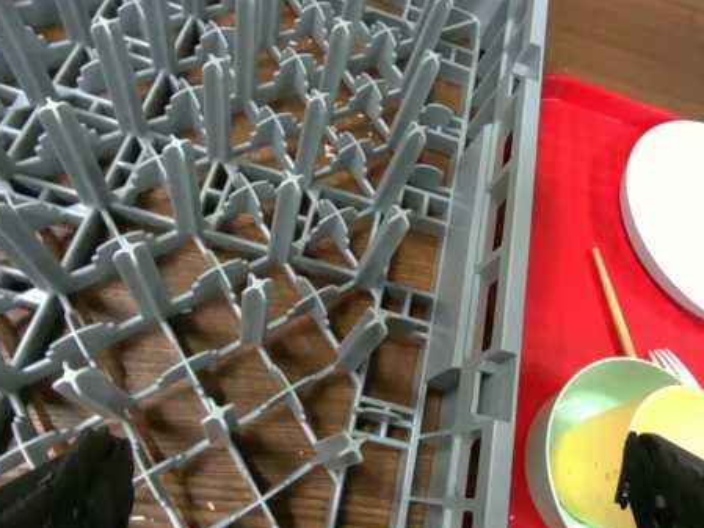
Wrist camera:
| fingertip offset to the grey pegged dishwasher rack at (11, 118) (metres) | left by 0.208, up by 0.030 and forward by 0.224 |
| the chopstick L-R distance from jaws (metres) | right by 0.158 |
| forward reach from the fingertips to the chopstick (metres) | 0.260 |
